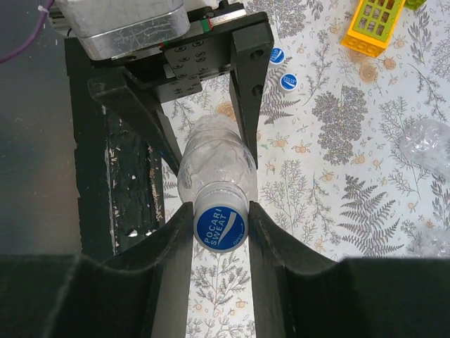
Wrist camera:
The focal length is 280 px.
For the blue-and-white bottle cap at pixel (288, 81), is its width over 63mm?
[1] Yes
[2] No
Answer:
2
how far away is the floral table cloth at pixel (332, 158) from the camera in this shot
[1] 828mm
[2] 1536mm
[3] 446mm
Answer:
3
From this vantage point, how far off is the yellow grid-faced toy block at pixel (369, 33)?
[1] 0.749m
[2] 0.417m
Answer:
2
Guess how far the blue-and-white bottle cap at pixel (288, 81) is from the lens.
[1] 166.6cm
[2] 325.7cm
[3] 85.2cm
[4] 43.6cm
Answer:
4
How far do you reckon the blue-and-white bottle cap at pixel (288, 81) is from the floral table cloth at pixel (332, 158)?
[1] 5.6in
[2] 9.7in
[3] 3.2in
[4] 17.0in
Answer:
1
